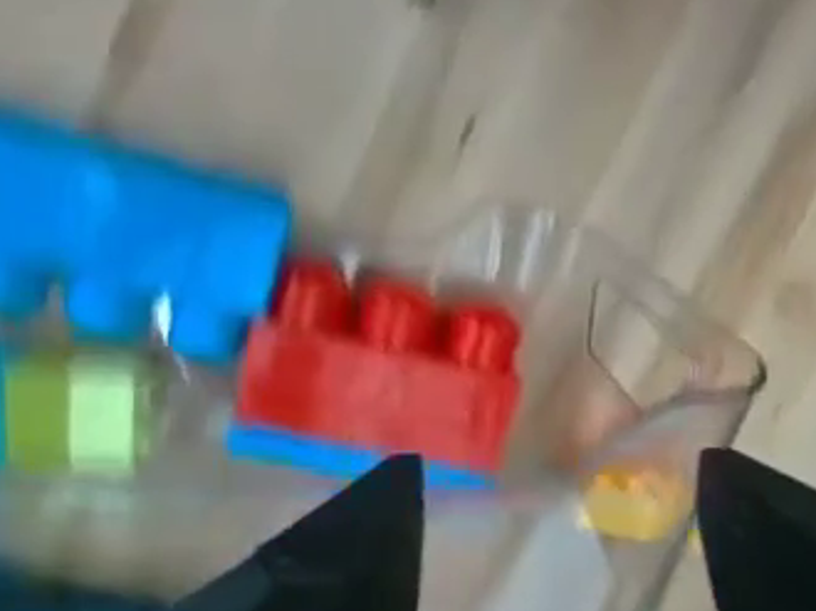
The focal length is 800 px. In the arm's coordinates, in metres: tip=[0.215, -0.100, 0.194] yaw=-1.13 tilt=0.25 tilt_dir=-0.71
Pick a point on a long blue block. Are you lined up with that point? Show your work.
Long blue block: at (45, 209)
Where the gripper would land: (402, 271)
Offset right in the image ≈ -0.109 m
Offset up in the image ≈ 0.028 m
Image right, in the arm's axes = (cos(yaw), sin(yaw)) = (cos(-1.13), sin(-1.13)) = (0.427, -0.904)
Image up, in the arm's axes = (-sin(yaw), cos(yaw)) = (0.904, 0.427)
Move = offset right × image right + offset up × image up = -0.109 × (0.427, -0.904) + 0.028 × (0.904, 0.427) = (-0.021, 0.110) m
New position = tip + move = (0.215, -0.100) + (-0.021, 0.110) = (0.194, 0.010) m
Length of the move = √((-0.021)² + 0.110²) = 0.112 m
Lined up (within 0.02 m)? 0.112 ≥ 0.02, so no
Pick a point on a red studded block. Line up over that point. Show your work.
Red studded block: at (379, 367)
Where the gripper would land: (402, 271)
Offset right in the image ≈ -0.013 m
Offset up in the image ≈ -0.027 m
Image right, in the arm's axes = (cos(yaw), sin(yaw)) = (cos(-1.13), sin(-1.13)) = (0.427, -0.904)
Image up, in the arm's axes = (-sin(yaw), cos(yaw)) = (0.904, 0.427)
Move = offset right × image right + offset up × image up = -0.013 × (0.427, -0.904) + (-0.027) × (0.904, 0.427) = (-0.030, 0.000) m
New position = tip + move = (0.215, -0.100) + (-0.030, 0.000) = (0.185, -0.100) m
Length of the move = √((-0.030)² + 0.000²) = 0.030 m
Lined up before the move (within 0.02 m)? 0.030 ≥ 0.02, so no
